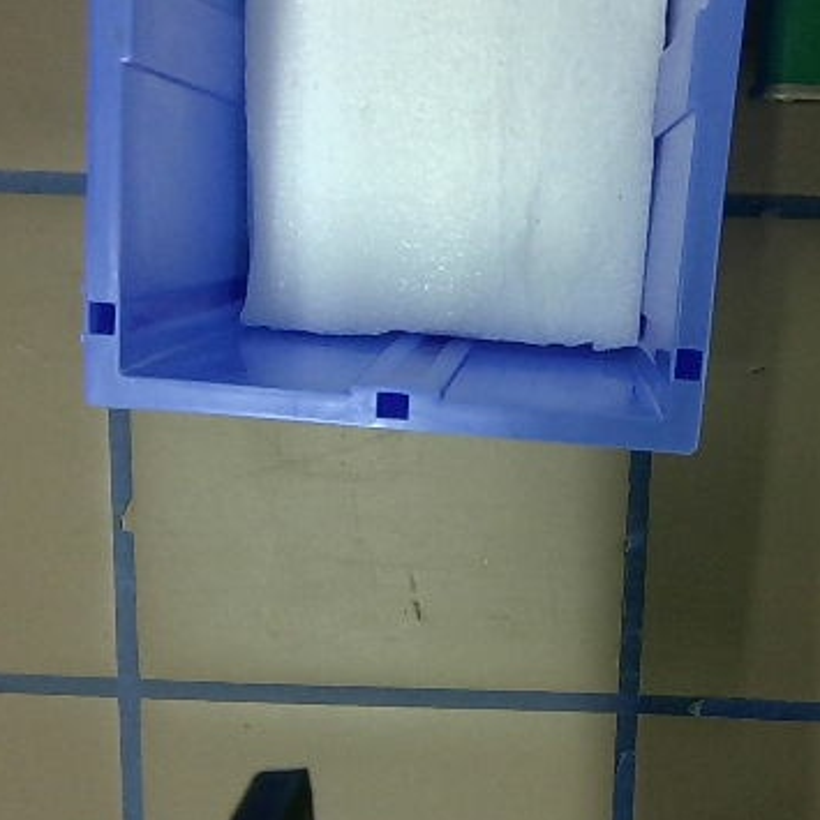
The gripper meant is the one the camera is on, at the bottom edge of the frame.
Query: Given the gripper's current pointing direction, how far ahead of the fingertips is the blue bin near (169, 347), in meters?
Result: approx. 0.230m
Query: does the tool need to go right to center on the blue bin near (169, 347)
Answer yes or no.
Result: no
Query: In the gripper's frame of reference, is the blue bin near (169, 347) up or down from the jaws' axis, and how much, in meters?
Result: up: 0.053m
